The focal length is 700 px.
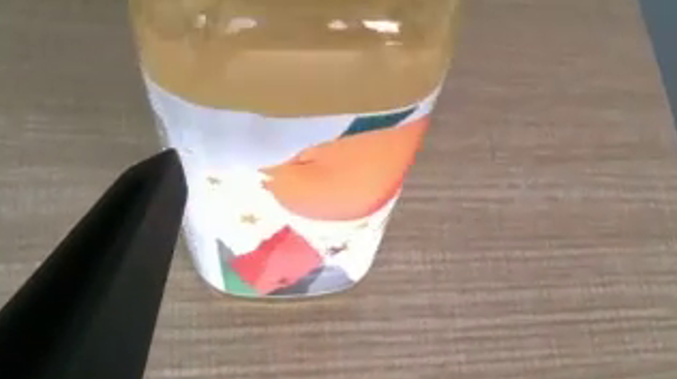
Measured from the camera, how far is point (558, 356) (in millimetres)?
242

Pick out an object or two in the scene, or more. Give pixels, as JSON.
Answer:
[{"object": "bottle", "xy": [290, 58]}]

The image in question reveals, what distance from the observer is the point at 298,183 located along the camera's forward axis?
0.159m

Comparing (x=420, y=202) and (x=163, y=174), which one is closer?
(x=163, y=174)

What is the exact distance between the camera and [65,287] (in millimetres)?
90

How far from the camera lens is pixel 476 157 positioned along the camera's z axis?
27.4 centimetres

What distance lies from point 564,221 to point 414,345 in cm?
7.9

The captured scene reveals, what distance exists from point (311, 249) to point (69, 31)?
14.8 centimetres

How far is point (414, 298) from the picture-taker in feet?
0.806

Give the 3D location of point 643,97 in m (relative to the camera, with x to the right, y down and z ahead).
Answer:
(0.135, -0.041, 0.297)

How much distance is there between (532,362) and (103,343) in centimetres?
18.6

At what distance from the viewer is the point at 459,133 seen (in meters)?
0.278

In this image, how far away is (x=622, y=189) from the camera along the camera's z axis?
0.900 ft

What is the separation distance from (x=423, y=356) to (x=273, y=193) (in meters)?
0.103

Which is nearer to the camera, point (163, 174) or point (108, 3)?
point (163, 174)

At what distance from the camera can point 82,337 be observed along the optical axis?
0.083 m

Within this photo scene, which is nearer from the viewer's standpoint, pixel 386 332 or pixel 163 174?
pixel 163 174

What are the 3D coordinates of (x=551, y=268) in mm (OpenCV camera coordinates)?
(81, 30, 256)
